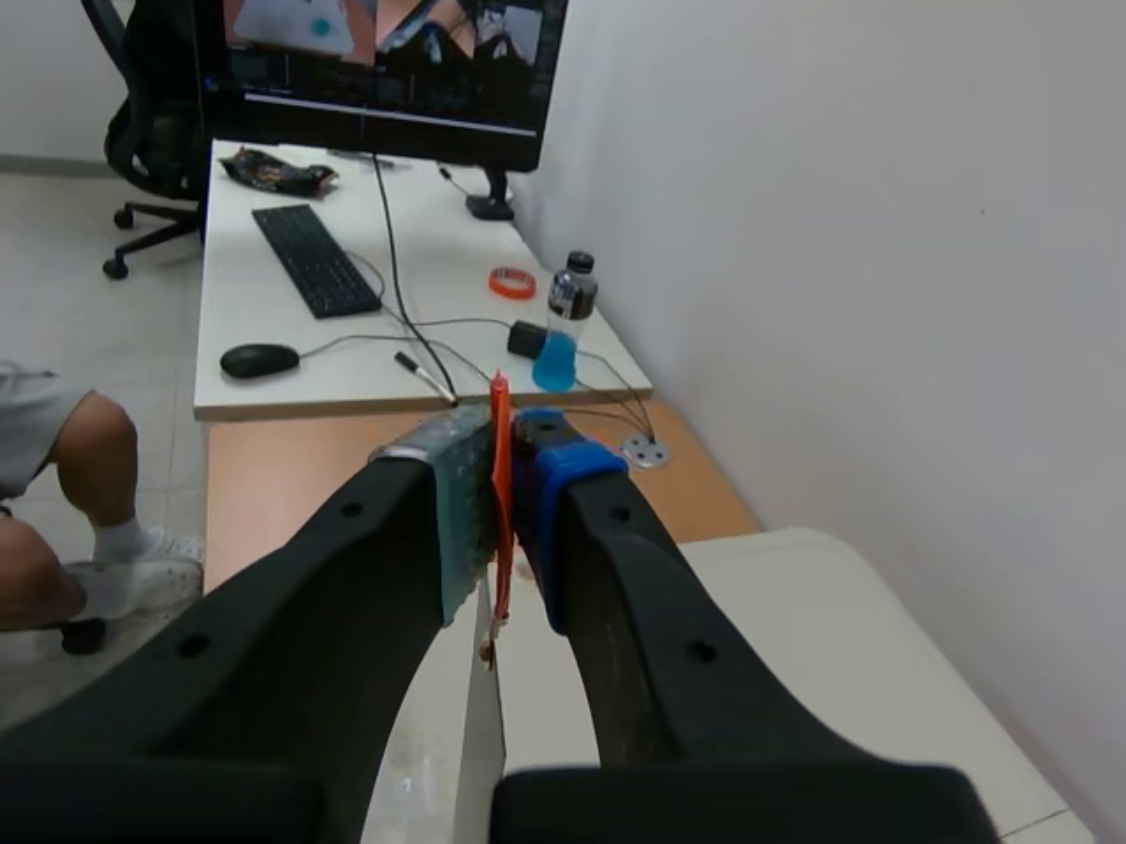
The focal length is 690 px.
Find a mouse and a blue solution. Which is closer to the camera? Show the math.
Mouse: at (252, 361), depth ~ 95.0 cm
Blue solution: at (553, 370), depth ~ 108.4 cm
Depths: 95.0 < 108.4
Answer: mouse
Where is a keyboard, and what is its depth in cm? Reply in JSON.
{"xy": [326, 276], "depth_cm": 118.1}
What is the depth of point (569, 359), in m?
1.08
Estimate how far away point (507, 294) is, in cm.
128.9
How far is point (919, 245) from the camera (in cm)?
69.2
